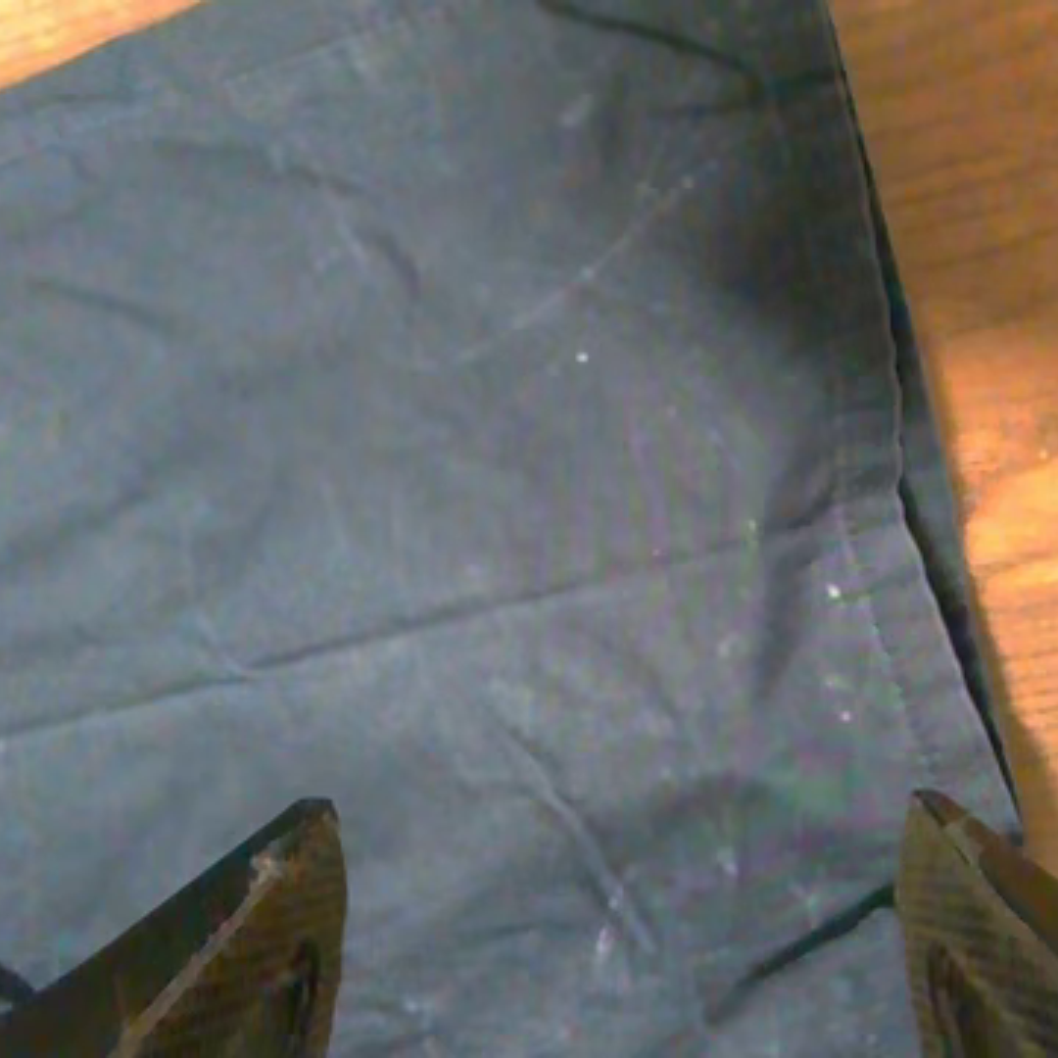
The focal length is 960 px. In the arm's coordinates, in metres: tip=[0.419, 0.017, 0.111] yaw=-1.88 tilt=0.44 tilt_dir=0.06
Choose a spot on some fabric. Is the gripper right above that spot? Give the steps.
Fabric: pixel (292, 398)
Spot straight below the gripper: (705, 670)
Offset right in the picture: about -0.099 m
Offset up in the picture: about 0.062 m
Picture right, in the arm's axes = (cos(yaw), sin(yaw)) = (cos(-1.88), sin(-1.88)) = (-0.304, -0.953)
Picture up, in the arm's axes = (-sin(yaw), cos(yaw)) = (0.953, -0.304)
Move = offset right * picture right + offset up * picture up = -0.099 * (-0.304, -0.953) + 0.062 * (0.953, -0.304) = (0.089, 0.075) m
New position = tip + move = (0.419, 0.017) + (0.089, 0.075) = (0.508, 0.092) m
Length of the move = sqrt(0.089^2 + 0.075^2) = 0.116 m
Lined up (within 0.02 m)? 0.116 >= 0.02, so no
